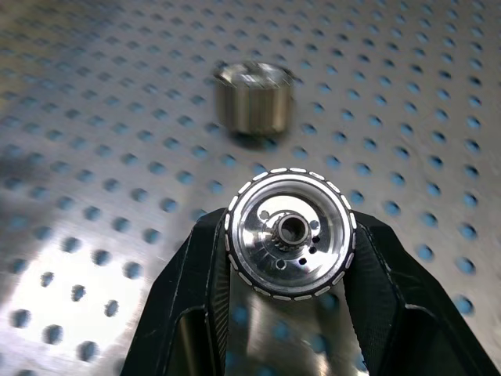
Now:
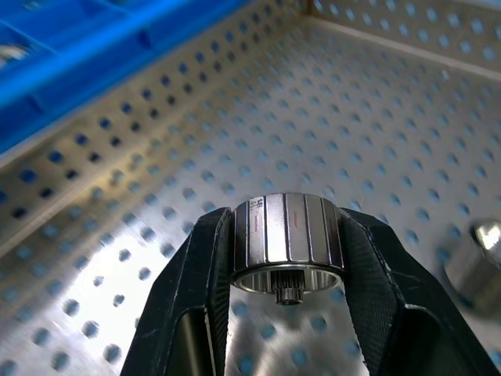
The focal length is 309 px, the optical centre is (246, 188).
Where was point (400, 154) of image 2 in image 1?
[206, 51]
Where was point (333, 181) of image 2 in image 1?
[143, 86]
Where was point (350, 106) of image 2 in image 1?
[163, 20]
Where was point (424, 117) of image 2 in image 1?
[231, 17]
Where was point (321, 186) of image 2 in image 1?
[131, 92]
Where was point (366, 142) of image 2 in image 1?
[176, 48]
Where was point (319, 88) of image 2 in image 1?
[135, 10]
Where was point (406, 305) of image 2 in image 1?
on the gripper
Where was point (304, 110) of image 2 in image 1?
[119, 31]
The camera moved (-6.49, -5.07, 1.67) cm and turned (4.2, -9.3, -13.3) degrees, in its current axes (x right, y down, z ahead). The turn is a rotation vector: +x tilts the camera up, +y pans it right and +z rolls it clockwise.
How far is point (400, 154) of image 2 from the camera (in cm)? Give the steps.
Match in image 1: (206, 51)
Lens distortion: small
Corrected for the turn = (206, 51) rotated by (-4.2, 9.3, 13.3) degrees = (285, 78)
Parallax in x = 285 - 400 = -115 px
Pixels from centre = 285 - 246 = 39 px
Depth = (focal length · move right - pixels from centre · move ahead) / parallax = (309 · (-6.49) - 39 · 1.67) / (-115) = (-2005.41 - 65.13) / (-115) = -2070.54 / (-115) = 18.0 cm
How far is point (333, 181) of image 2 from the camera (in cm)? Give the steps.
Match in image 1: (143, 86)
Lens distortion: small
Corrected for the turn = (143, 86) rotated by (-4.2, 9.3, 13.3) degrees = (219, 99)
Parallax in x = 219 - 333 = -114 px
Pixels from centre = 219 - 246 = -27 px
Depth = (focal length · move right - pixels from centre · move ahead) / parallax = (309 · (-6.49) - (-27) · 1.67) / (-114) = (-2005.41 - (-45.09)) / (-114) = -1960.32 / (-114) = 17.2 cm
